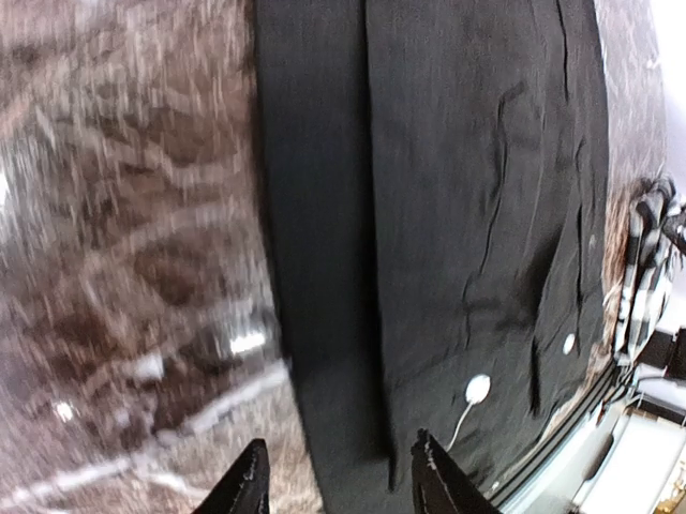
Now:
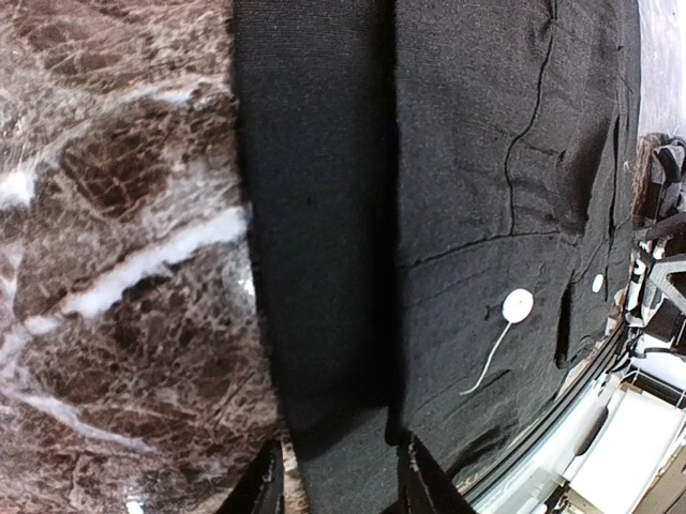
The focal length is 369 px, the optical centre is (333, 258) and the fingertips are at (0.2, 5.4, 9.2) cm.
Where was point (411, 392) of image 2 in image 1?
[401, 458]
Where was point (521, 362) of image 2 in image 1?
[487, 425]
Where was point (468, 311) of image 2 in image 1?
[437, 402]
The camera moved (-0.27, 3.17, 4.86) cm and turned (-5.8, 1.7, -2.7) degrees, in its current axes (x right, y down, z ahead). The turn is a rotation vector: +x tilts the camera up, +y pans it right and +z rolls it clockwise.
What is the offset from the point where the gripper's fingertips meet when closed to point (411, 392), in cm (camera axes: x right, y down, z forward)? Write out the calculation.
Same point in image 1: (401, 458)
Lens distortion: too large to triangulate
Depth by eye ≈ 10.3 cm
Right of the camera ≈ 2.3 cm
Down from the camera ≈ 4.0 cm
From the fingertips = (right, down, depth) − fingertips = (2.3, 4.0, 10.3) − (0.2, 5.4, 9.2) = (2.1, -1.4, 1.1) cm
Between the fingers? no
